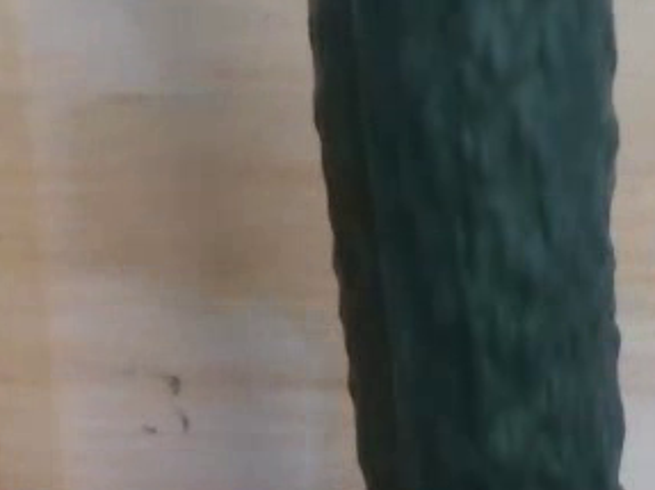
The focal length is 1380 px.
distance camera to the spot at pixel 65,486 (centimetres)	28.2
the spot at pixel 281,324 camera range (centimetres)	28.6
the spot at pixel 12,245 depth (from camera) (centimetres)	29.4
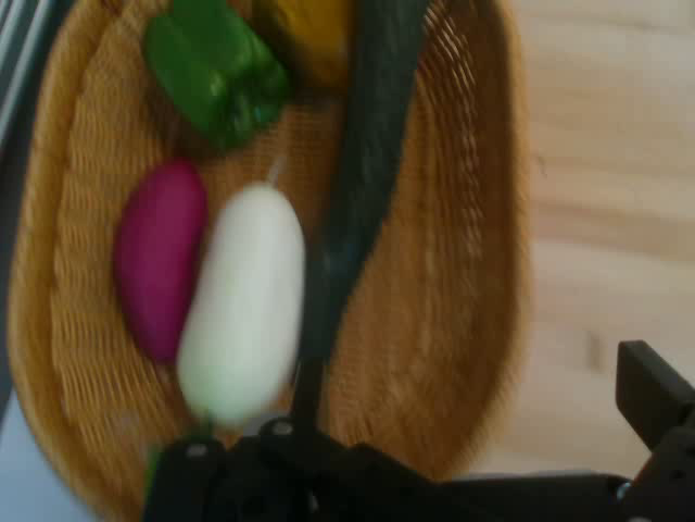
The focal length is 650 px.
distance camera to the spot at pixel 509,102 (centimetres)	33.4
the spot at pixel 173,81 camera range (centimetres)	36.0
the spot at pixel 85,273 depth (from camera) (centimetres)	38.2
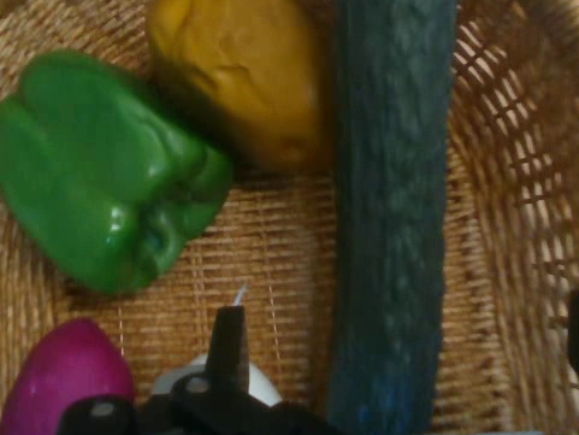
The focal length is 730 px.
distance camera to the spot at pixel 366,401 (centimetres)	22.6
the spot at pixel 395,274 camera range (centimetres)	21.9
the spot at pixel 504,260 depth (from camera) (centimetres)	27.1
